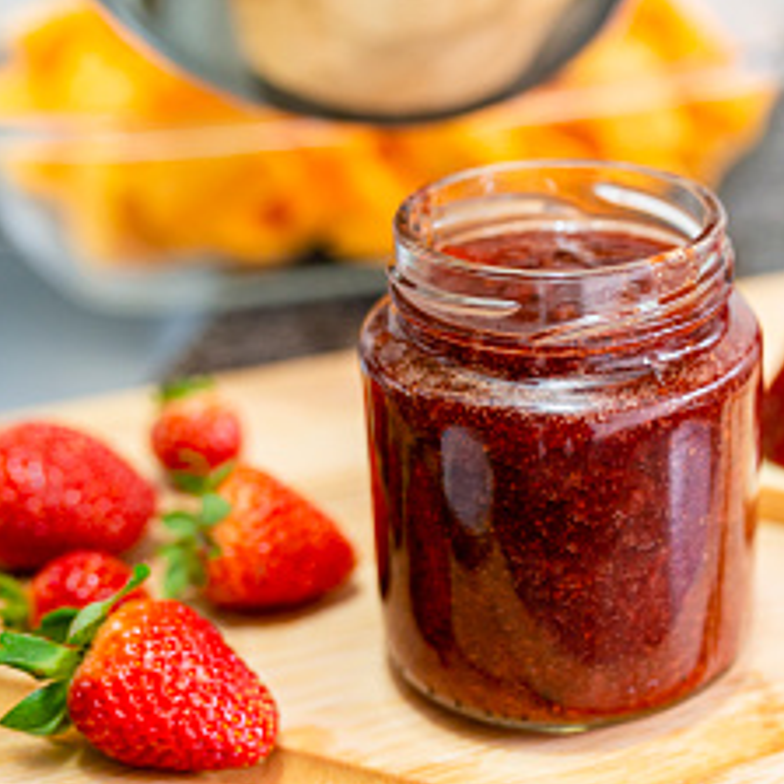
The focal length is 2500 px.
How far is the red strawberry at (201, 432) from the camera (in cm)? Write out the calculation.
Endpoints: (197, 375), (197, 476)
True span ≈ 2.2 cm
Span in pixels = 476 − 375 = 101 px
Distance = focal length × true span ÷ span in pixels = 2500 × 2.2 ÷ 101 = 54.5 cm
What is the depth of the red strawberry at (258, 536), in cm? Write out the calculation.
Endpoints: (159, 554), (355, 554)
True span ≈ 3.9 cm
Span in pixels = 355 − 159 = 196 px
Distance = focal length × true span ÷ span in pixels = 2500 × 3.9 ÷ 196 = 49.7 cm
